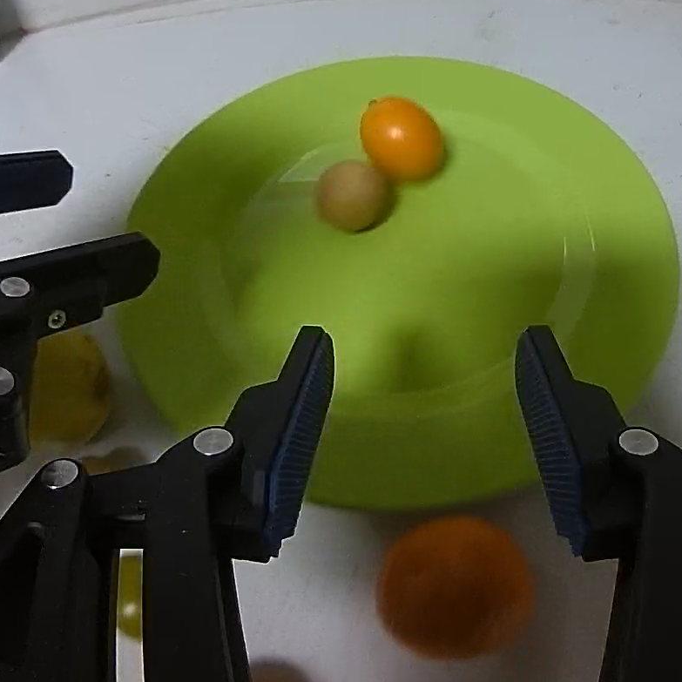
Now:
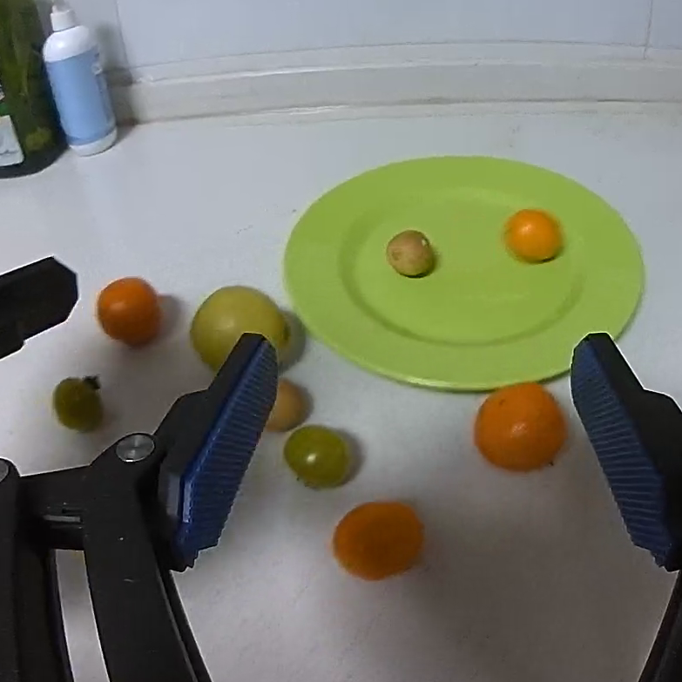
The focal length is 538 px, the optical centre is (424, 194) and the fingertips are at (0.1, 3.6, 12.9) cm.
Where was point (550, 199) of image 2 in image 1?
[539, 123]
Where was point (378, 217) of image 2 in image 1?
[307, 141]
